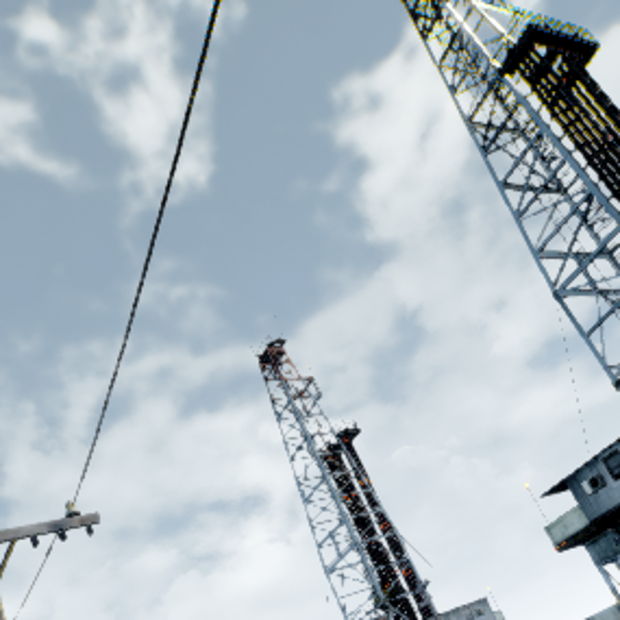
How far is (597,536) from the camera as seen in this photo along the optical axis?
80.9 ft

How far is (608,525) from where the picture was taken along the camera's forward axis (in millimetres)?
23535

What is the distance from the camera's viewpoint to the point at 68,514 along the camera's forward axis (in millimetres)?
7100

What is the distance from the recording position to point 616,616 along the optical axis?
18.6 meters

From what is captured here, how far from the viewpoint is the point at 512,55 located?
107ft

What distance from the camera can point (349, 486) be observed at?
5766cm

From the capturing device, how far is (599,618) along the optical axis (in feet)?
62.4
